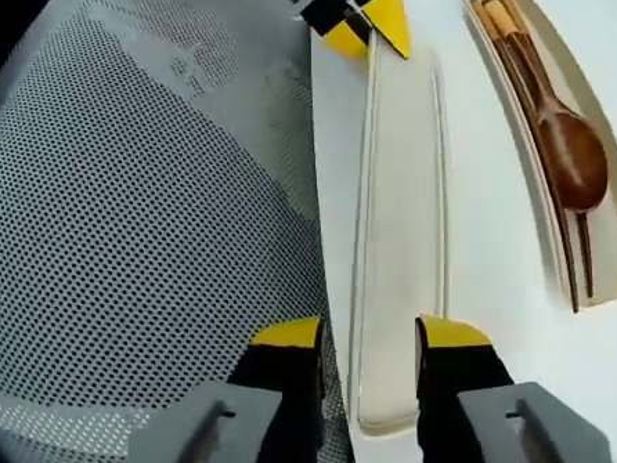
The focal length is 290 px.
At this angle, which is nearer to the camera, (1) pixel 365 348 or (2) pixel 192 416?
(2) pixel 192 416

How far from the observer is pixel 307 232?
215 mm

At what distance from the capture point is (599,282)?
0.090 m

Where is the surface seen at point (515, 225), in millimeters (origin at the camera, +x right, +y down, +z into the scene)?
(107, 0, 126)

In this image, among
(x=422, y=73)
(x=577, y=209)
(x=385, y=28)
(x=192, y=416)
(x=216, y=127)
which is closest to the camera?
(x=192, y=416)

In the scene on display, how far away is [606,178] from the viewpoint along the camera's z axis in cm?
8.0

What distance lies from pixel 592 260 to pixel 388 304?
11.0 centimetres

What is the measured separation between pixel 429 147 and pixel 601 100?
125mm

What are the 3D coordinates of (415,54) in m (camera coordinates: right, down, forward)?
(0.075, -0.129, 0.174)

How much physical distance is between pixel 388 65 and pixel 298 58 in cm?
13.5

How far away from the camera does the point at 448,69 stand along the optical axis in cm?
16.2

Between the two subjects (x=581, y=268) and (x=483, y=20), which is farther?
(x=483, y=20)

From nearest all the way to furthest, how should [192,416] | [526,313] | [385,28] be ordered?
[192,416]
[526,313]
[385,28]

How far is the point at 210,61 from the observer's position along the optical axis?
19.6 centimetres

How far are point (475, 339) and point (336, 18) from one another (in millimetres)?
180

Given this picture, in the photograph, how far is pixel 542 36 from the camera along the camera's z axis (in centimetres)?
11.4

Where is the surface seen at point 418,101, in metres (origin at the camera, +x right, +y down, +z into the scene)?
(0.065, -0.078, 0.155)

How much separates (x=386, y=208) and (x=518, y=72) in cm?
12.2

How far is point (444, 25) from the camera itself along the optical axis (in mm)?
170

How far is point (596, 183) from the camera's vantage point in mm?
83

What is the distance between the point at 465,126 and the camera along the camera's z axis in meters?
0.150

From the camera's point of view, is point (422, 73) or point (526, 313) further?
point (422, 73)

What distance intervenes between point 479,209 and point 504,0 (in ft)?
0.571
